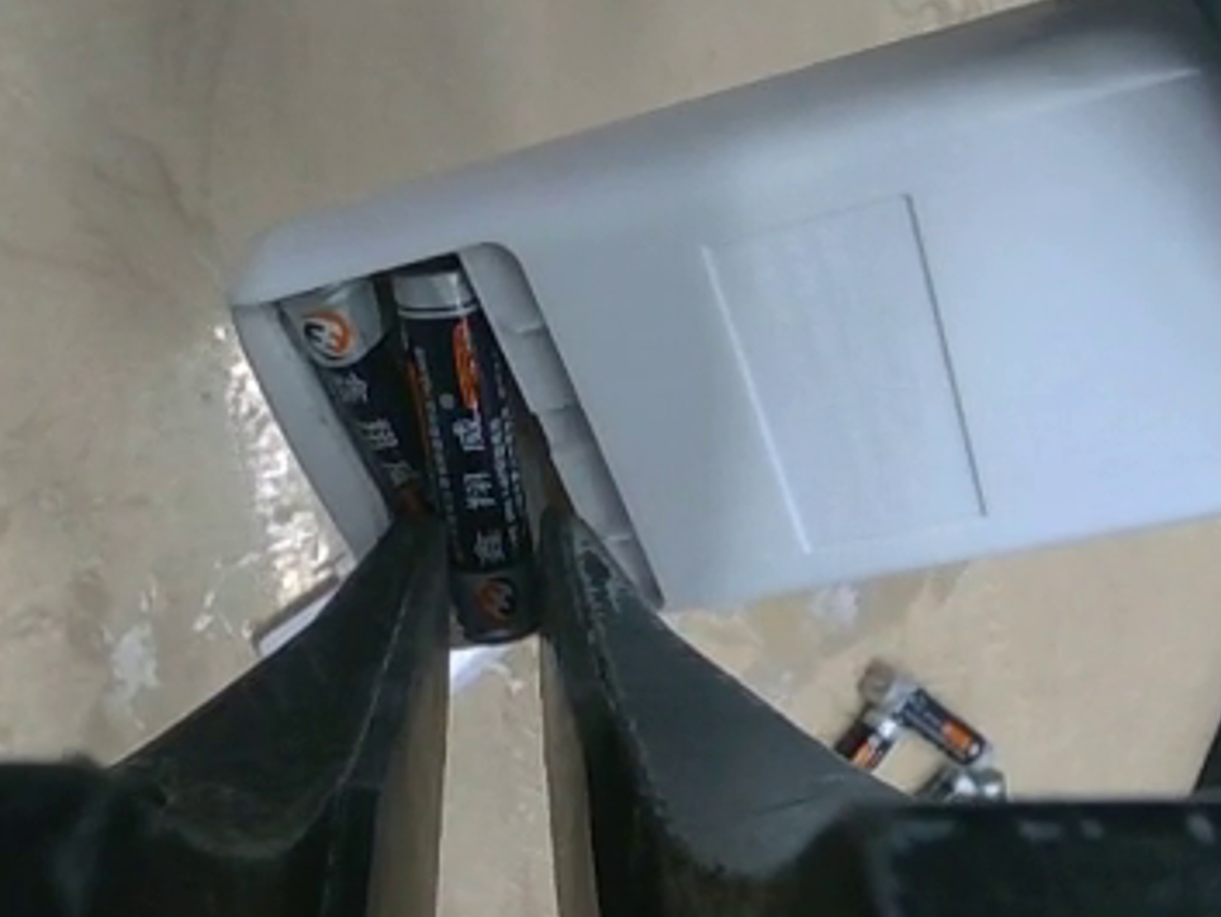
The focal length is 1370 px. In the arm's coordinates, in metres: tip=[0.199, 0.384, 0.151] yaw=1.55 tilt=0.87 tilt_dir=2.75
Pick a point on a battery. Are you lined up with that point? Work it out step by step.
Battery: at (461, 385)
Spot straight below the gripper: (235, 411)
Error right in the image ~ -0.011 m (measured parallel to the ground, though from here the point appears right of the landing spot)
Error up in the image ~ 0.018 m
Image right, in the arm's axes = (cos(yaw), sin(yaw)) = (cos(1.55), sin(1.55)) = (0.021, 1.000)
Image up, in the arm's axes = (-sin(yaw), cos(yaw)) = (-1.000, 0.021)
Move = error right * image right + error up * image up = -0.011 * (0.021, 1.000) + 0.018 * (-1.000, 0.021) = (-0.018, -0.011) m
Target = tip + move = (0.199, 0.384) + (-0.018, -0.011) = (0.181, 0.373) m
Distance to move = sqrt((-0.018)**2 + (-0.011)**2) = 0.021 m
Lined up (within 0.02 m)? 0.021 >= 0.02, so no
